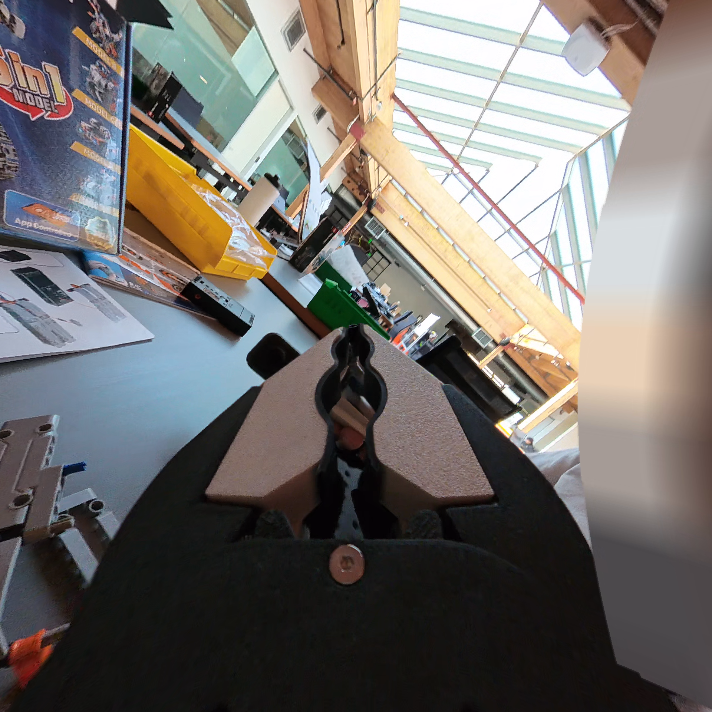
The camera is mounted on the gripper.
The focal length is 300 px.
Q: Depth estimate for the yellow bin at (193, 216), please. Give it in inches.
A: 20.9 in.
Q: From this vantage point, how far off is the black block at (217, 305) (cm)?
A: 44.7 cm.
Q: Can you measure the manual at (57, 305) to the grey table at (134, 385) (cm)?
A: 9.5 cm.
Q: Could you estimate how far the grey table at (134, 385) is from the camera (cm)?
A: 25.9 cm.
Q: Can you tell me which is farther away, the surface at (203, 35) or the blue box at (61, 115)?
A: The surface at (203, 35).
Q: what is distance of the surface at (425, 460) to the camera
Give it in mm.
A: 72 mm.
